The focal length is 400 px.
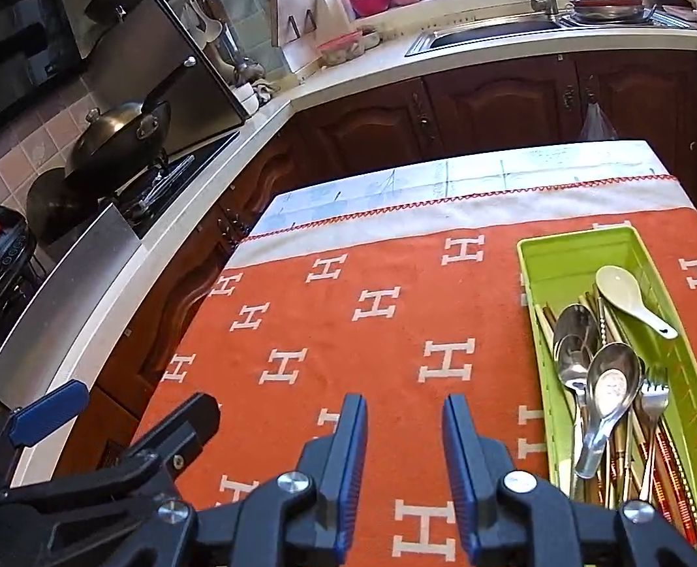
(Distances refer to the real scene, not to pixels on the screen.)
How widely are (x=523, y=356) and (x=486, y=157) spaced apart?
383 millimetres

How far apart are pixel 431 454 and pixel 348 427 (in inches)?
8.20

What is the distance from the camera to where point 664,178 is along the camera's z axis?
38.7 cm

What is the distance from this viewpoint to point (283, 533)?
66mm

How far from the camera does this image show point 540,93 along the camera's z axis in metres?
0.786

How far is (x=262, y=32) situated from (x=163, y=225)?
29.05 inches

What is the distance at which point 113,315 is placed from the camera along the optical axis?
1.615 ft

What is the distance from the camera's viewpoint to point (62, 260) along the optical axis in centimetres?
47.2

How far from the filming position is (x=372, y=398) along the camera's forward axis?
34.2cm

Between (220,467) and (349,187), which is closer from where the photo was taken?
(220,467)

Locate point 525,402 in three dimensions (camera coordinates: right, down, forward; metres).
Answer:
(0.136, 0.092, 0.279)

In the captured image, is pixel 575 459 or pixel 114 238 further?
pixel 114 238

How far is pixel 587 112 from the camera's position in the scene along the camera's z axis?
77.1 centimetres

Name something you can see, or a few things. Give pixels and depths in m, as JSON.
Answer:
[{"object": "lime-green utensil tray", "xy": [572, 243], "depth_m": 0.328}, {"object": "white ceramic spoon", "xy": [631, 292], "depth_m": 0.289}, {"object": "fork", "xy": [654, 394], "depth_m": 0.211}]

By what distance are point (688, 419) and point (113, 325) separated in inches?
25.25

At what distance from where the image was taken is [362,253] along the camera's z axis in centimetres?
50.3

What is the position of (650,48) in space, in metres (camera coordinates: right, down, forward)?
(0.659, -0.559, 0.598)
